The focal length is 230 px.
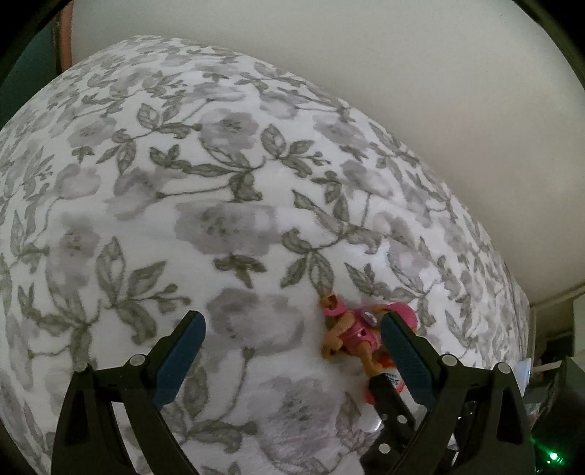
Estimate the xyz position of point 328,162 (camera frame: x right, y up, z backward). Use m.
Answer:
(0.038, 0.092, -0.220)

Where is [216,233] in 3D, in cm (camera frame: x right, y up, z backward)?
(-5.3, 1.2, -15.4)

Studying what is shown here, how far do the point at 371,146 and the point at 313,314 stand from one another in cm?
22.8

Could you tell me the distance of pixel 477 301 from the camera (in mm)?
233

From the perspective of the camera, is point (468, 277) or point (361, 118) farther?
point (361, 118)

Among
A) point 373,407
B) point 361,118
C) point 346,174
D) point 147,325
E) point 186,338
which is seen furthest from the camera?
point 361,118

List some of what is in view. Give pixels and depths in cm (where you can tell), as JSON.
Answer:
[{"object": "red tube", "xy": [370, 395]}, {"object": "toy dog", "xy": [353, 334], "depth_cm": 13.9}]

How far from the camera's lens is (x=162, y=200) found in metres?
0.15

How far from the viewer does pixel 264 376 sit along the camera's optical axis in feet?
0.43

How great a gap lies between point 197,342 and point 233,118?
21.6cm

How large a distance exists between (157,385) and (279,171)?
0.18m

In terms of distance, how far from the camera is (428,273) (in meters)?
0.20

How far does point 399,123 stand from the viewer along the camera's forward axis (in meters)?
0.29

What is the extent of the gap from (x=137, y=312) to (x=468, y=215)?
18.13 inches

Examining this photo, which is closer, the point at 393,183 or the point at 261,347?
the point at 261,347

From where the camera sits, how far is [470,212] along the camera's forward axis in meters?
0.31

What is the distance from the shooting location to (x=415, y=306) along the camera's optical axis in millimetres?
191

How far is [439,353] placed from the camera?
182mm
